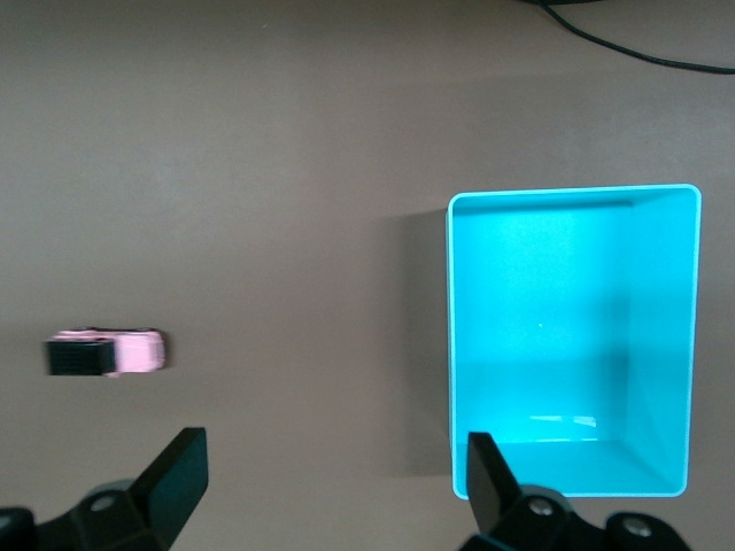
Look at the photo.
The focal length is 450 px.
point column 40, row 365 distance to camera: 57.5 centimeters
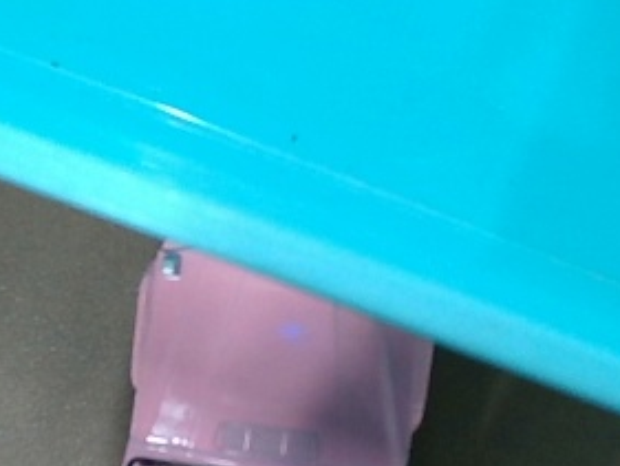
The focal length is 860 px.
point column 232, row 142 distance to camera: 16.3 centimeters
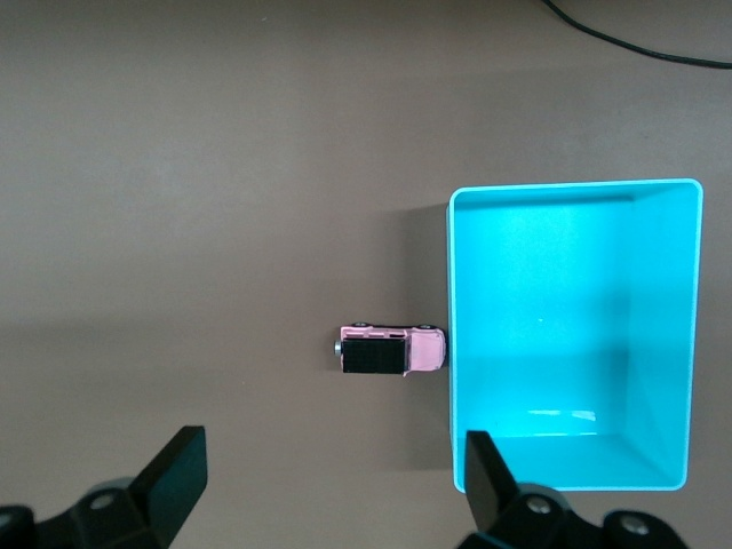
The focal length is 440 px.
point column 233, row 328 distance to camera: 55.7 centimeters
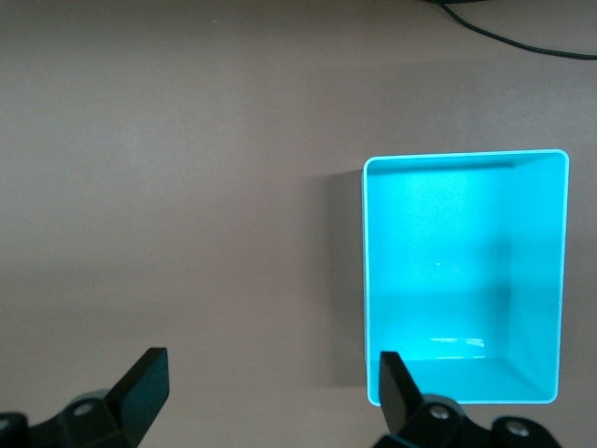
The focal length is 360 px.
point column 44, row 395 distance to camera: 59.5 centimeters
